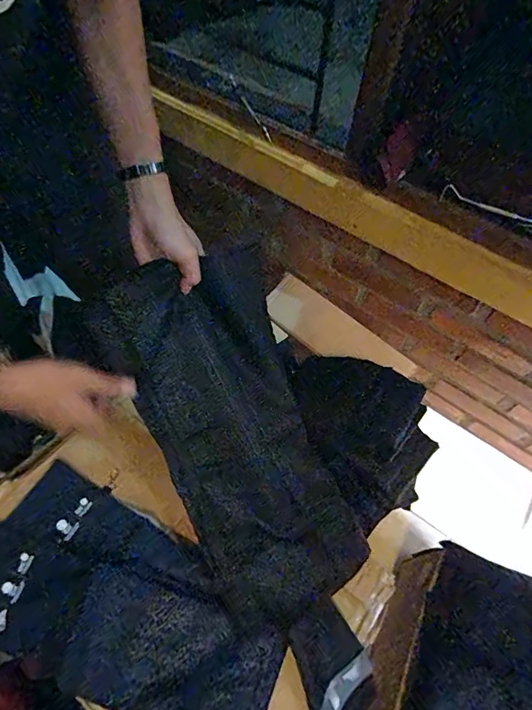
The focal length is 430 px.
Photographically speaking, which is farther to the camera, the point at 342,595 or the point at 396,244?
the point at 396,244

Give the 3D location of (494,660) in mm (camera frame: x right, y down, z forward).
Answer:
(341, 456, 642)

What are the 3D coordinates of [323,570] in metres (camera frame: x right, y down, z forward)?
(0.077, 0.288, 0.575)

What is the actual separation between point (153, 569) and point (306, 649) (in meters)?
0.226

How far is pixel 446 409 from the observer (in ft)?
3.559

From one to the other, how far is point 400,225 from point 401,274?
134mm

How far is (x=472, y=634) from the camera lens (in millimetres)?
672

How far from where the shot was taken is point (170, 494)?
0.658 metres

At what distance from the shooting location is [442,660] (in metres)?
0.672

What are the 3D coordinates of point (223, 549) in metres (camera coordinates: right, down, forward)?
(-0.054, 0.249, 0.550)

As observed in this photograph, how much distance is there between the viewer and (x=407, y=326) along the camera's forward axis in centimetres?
99.9

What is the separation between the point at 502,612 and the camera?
672 millimetres

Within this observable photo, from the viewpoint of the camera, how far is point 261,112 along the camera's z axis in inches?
32.74

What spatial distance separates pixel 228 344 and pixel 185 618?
1.173ft

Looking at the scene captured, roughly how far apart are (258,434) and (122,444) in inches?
10.19

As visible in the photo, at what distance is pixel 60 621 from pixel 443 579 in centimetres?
59.5

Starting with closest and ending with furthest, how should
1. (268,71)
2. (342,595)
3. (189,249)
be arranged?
(189,249)
(342,595)
(268,71)

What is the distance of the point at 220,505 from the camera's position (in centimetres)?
55.9

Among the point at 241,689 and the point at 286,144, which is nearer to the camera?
the point at 241,689

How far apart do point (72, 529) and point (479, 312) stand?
0.789 meters

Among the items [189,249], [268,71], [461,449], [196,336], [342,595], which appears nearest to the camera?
[189,249]

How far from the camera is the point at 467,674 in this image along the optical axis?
64.7cm

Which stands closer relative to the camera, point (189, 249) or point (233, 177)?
point (189, 249)
